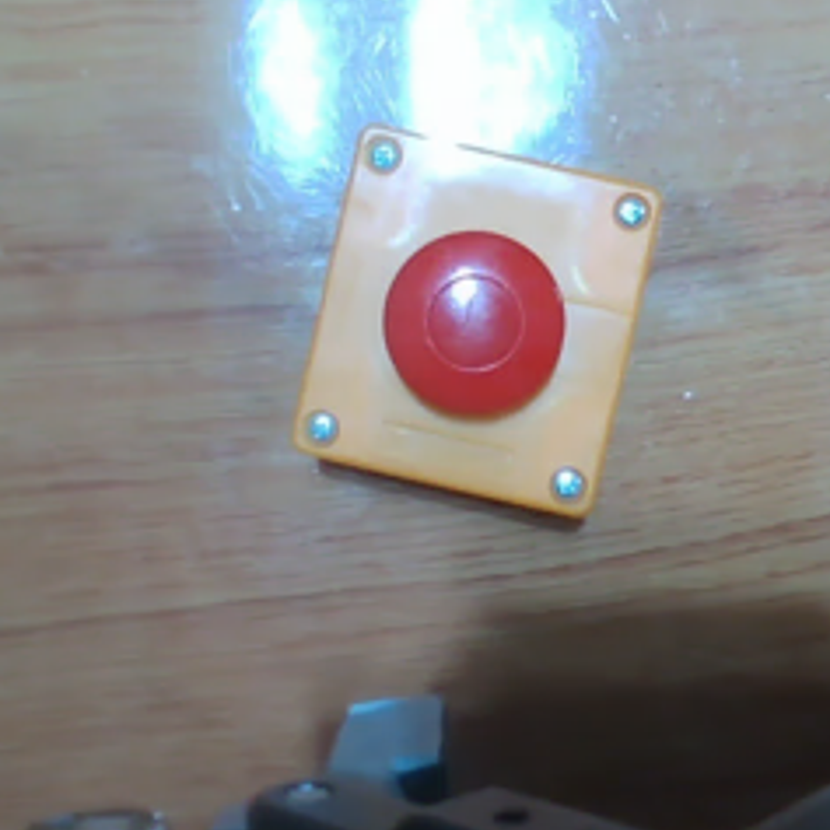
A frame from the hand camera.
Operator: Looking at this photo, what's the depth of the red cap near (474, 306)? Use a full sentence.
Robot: The distance from the camera to the red cap near (474, 306) comes out to 13.3 in.
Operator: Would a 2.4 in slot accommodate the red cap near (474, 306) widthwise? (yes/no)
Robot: Yes.
